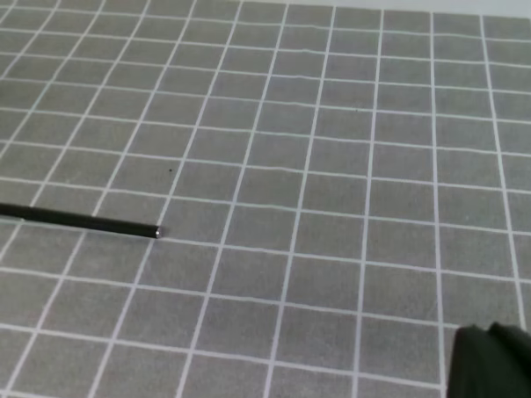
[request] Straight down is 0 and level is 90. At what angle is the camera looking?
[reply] 42°
